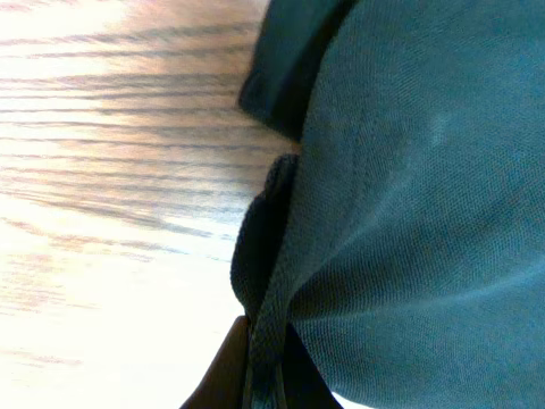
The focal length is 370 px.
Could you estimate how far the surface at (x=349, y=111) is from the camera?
Approximately 0.114 m.
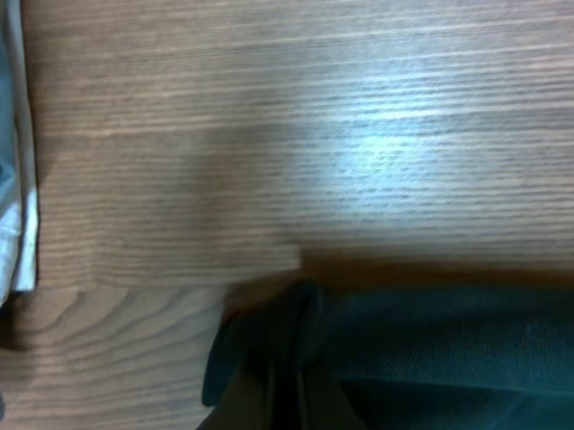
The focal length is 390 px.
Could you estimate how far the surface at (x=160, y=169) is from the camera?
Approximately 0.218 m.
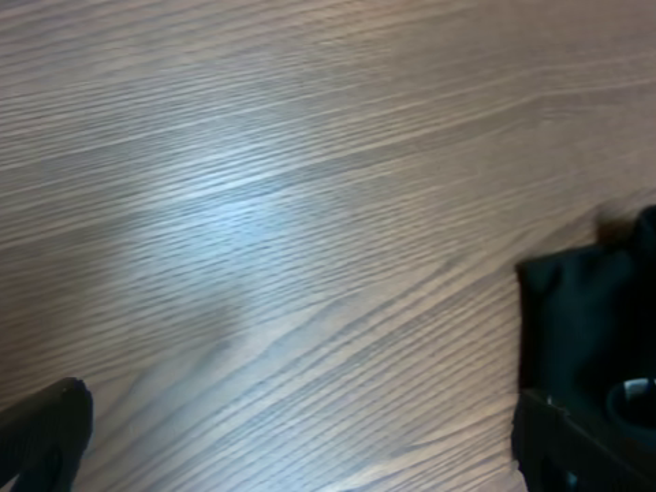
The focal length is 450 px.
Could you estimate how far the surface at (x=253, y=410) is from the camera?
Approximately 0.284 m.
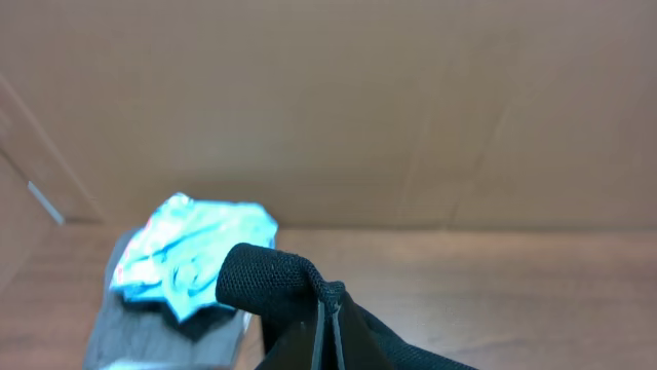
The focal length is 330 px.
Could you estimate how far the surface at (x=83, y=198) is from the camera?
Approximately 0.719 m.
